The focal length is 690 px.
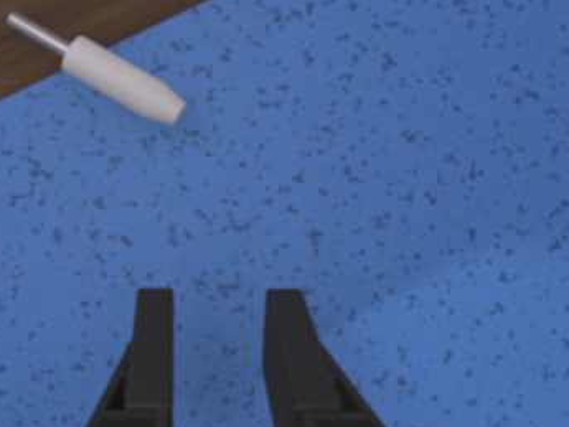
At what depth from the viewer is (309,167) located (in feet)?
0.526

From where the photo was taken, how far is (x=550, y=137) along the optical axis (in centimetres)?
16.2

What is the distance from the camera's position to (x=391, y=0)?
160mm

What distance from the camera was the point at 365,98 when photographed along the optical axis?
0.526 ft

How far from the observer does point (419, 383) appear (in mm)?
162

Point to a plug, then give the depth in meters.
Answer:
[108,73], 0.149 meters

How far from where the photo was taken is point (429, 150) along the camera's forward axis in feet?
0.528
